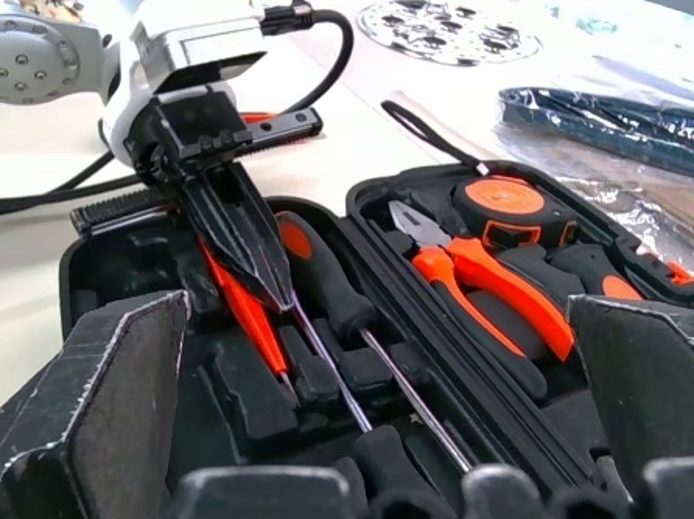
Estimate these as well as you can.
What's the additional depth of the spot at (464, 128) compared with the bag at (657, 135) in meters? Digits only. 0.07
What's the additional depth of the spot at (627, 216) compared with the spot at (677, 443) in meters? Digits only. 0.33
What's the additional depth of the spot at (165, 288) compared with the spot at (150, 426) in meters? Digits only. 0.22
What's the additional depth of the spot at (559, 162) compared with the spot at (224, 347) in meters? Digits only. 0.18
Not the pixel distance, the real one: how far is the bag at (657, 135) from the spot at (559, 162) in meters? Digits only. 0.07
